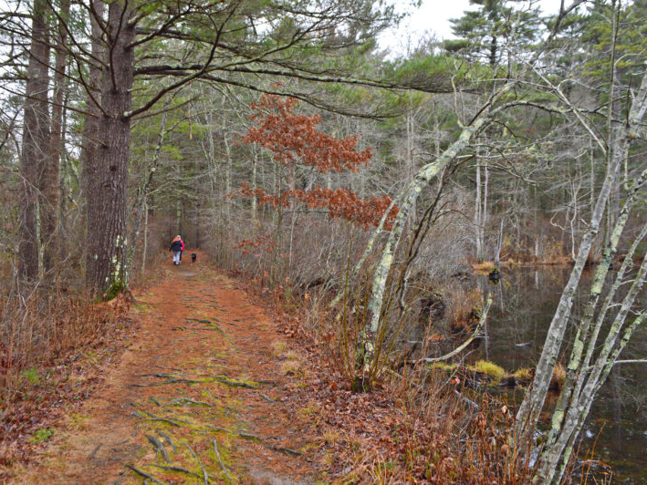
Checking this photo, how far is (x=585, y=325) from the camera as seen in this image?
9.44 ft

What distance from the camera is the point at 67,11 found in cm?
650

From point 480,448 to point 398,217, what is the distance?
2.35 meters

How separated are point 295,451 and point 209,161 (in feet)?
58.0

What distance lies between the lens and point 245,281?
13.1m

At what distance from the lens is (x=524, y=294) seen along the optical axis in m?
15.1

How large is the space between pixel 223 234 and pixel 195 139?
6.59 metres

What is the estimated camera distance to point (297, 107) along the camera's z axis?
41.1 ft

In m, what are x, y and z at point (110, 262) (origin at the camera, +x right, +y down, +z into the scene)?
(-3.71, 0.34, 7.12)

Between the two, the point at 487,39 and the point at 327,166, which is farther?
the point at 327,166

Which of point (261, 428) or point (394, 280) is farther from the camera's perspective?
point (394, 280)

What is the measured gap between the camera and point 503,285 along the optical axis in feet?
55.4

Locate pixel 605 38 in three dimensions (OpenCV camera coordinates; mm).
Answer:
(6282, -4540, 8815)

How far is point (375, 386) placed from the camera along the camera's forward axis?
15.3ft

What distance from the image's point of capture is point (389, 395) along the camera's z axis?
4512mm

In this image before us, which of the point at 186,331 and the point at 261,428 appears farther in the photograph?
the point at 186,331

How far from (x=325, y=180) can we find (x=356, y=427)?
15934mm

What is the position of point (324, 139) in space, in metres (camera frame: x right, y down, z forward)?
(0.03, -2.39, 9.38)

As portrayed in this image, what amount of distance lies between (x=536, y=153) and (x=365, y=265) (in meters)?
4.05

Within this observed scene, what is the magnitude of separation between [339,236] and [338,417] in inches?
247

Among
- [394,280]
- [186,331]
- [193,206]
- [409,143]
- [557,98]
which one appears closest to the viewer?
[557,98]

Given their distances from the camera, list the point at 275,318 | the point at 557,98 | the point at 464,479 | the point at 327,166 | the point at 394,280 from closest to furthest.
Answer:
the point at 464,479 → the point at 557,98 → the point at 394,280 → the point at 275,318 → the point at 327,166

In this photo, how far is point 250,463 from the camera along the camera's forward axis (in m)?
3.34
